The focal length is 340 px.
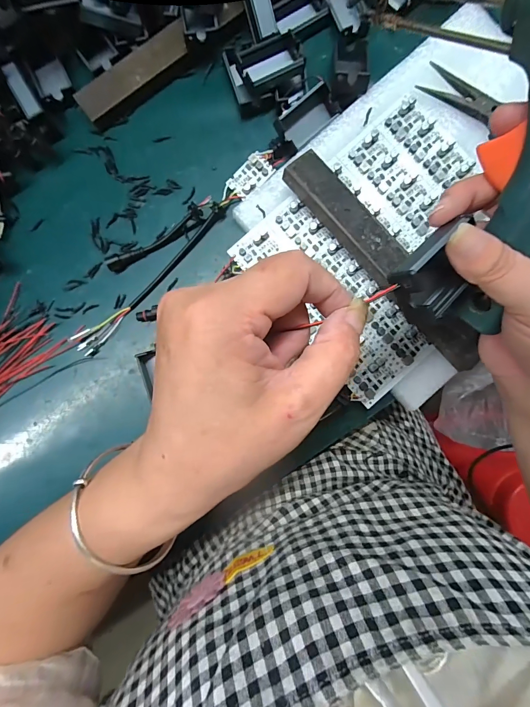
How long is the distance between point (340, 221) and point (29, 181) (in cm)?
27.6

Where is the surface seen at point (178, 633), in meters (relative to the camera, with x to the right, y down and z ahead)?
(-0.048, 0.155, 0.190)

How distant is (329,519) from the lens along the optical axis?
0.224m

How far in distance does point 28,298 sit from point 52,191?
99 millimetres

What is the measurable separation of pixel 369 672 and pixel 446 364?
20.8 cm

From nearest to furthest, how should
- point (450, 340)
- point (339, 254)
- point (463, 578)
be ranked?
point (463, 578)
point (450, 340)
point (339, 254)

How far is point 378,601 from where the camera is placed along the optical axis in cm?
16.4

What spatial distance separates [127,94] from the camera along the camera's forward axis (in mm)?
293

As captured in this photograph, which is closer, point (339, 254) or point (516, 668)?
point (516, 668)

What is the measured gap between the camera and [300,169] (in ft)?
0.864

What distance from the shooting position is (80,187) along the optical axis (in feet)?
1.003

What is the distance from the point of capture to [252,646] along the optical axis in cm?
16.0

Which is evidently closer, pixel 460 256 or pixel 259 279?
pixel 259 279

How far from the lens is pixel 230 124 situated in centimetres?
30.7

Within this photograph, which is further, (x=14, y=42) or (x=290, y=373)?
(x=14, y=42)

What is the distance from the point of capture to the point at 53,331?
0.989 feet

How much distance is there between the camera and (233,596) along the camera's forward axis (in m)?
0.195

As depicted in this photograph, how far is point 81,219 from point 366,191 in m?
0.249

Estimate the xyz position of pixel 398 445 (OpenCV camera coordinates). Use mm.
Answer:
(136, 93, 347)

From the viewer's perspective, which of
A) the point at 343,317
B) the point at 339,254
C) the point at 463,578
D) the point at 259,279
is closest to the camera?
the point at 259,279

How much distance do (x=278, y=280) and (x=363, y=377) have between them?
178 millimetres

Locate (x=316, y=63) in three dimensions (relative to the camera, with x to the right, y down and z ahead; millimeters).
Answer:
(47, -262, 309)

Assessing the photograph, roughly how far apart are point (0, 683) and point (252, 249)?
31.2 cm
